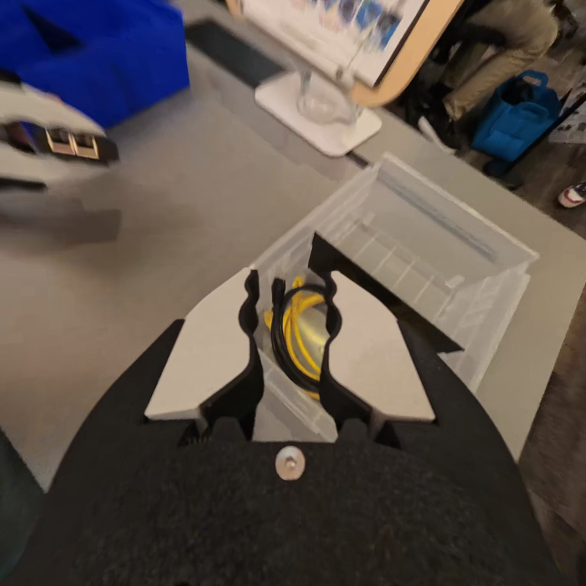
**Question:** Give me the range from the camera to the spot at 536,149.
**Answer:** 171.1 centimeters

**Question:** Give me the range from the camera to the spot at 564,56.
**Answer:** 239.6 centimeters

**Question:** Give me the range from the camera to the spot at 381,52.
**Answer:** 29.8 centimeters

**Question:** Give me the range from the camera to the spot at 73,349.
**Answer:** 27.0 centimeters

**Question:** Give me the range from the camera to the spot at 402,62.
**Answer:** 29.3 centimeters

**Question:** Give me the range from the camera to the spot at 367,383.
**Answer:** 6.9 centimeters

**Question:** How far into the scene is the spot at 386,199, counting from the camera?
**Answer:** 34.8 centimeters

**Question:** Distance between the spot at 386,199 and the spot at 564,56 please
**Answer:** 390.6 centimeters

